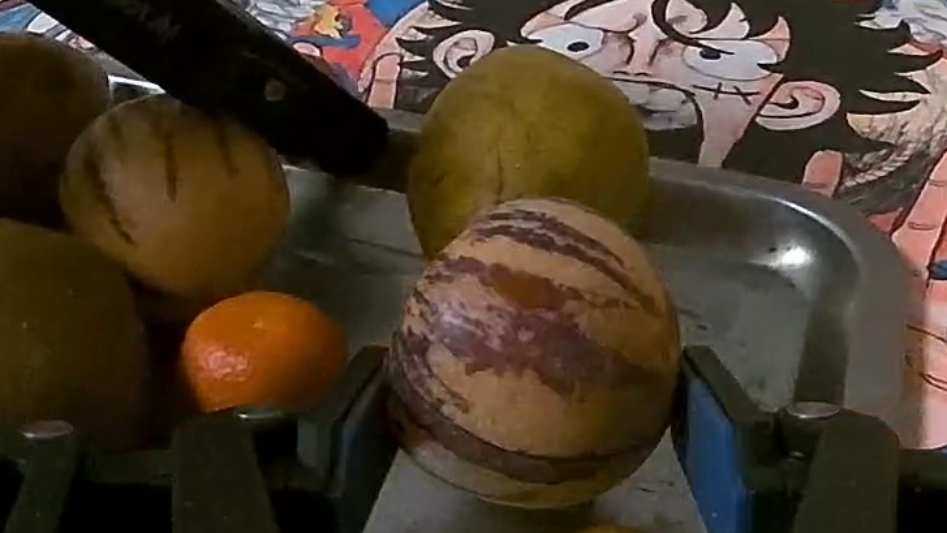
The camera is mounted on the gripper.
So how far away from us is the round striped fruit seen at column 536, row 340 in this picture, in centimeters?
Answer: 11.9
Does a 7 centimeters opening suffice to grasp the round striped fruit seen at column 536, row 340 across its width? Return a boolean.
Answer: True
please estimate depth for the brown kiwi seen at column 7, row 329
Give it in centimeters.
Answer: 14.9
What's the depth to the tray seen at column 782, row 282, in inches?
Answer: 8.9
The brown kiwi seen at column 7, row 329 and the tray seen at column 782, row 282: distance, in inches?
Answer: 6.7
